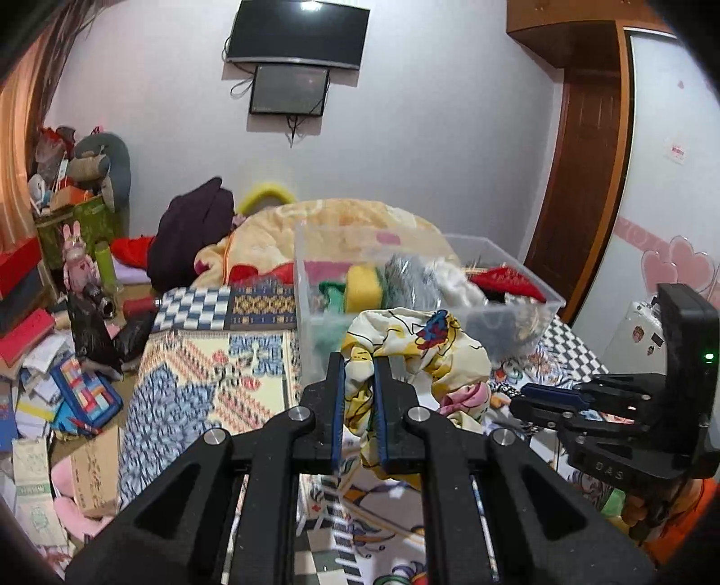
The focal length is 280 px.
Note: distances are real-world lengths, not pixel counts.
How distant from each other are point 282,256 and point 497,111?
1898 millimetres

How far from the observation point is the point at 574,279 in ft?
5.509

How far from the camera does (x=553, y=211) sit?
186.5cm

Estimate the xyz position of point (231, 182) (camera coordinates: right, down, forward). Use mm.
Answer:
(-736, -616, 1371)

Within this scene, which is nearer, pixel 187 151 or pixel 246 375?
pixel 246 375

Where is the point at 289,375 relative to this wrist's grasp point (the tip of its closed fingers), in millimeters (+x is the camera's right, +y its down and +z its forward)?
(-59, 35, 86)

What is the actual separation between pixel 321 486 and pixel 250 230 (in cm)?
76.9

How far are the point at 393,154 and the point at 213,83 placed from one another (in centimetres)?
117.4

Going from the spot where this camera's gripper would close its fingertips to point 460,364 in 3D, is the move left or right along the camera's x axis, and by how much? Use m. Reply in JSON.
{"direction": "right", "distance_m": 0.046}

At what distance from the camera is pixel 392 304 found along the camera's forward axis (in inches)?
8.32

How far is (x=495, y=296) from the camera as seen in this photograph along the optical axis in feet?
0.779

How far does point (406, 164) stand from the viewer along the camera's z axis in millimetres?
1602

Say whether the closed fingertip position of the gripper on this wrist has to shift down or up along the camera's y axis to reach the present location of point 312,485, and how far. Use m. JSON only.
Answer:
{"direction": "down", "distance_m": 0.087}

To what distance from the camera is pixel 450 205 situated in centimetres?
184.4

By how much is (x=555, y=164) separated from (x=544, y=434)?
8.199 ft

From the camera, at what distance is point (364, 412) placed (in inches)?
3.99

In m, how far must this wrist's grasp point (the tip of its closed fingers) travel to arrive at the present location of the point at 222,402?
0.126

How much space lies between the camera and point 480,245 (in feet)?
1.164

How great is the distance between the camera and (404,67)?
125.4 cm

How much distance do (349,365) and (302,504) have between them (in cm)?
10.5

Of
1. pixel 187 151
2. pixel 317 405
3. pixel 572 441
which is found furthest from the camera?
pixel 187 151

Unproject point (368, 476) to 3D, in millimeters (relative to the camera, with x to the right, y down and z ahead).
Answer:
(5, 120, 150)

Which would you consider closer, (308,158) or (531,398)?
(531,398)

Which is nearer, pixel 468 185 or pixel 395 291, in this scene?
pixel 395 291

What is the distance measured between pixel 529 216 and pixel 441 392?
2591 mm

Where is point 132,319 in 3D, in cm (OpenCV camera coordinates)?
(-57.9, 7.4, 52.4)

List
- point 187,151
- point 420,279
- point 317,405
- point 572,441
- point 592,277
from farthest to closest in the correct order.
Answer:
point 187,151, point 592,277, point 420,279, point 572,441, point 317,405
